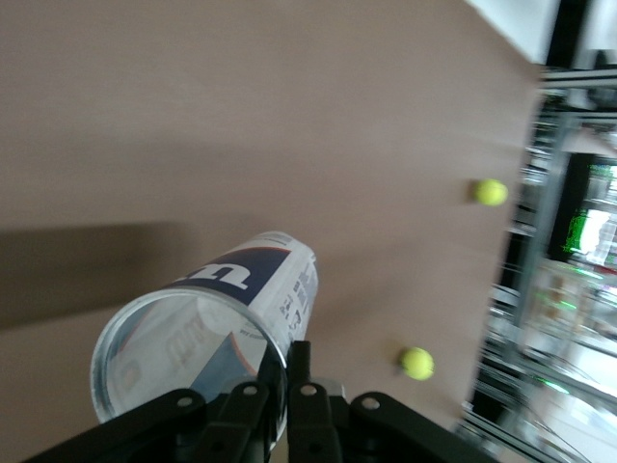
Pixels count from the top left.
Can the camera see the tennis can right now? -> yes
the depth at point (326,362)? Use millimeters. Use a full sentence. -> Judging by eye, point (326,362) is 633 millimetres from the camera.
